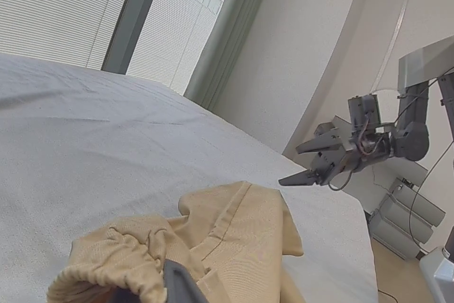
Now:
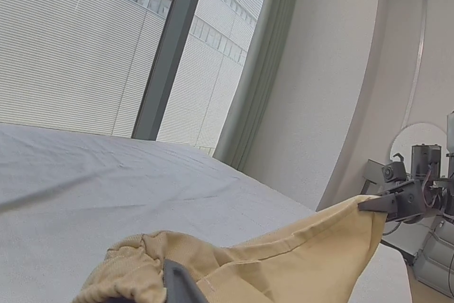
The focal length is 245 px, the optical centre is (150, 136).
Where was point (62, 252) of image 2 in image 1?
[17, 151]
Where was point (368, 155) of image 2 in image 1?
[336, 112]
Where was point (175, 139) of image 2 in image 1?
[145, 76]
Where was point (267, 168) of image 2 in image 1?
[236, 113]
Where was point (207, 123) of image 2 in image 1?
[178, 63]
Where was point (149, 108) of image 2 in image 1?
[120, 41]
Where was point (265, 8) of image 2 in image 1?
out of view
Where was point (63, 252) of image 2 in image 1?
[19, 151]
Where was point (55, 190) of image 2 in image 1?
[16, 101]
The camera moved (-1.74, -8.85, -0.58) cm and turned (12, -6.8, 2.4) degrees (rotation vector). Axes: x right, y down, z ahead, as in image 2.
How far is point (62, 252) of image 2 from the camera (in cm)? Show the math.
Match in image 1: (17, 151)
Lens distortion: too large to triangulate
Depth ≈ 38.8 cm
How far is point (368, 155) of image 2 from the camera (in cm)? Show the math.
Match in image 1: (336, 112)
Lens distortion: too large to triangulate
Depth ≈ 188.8 cm
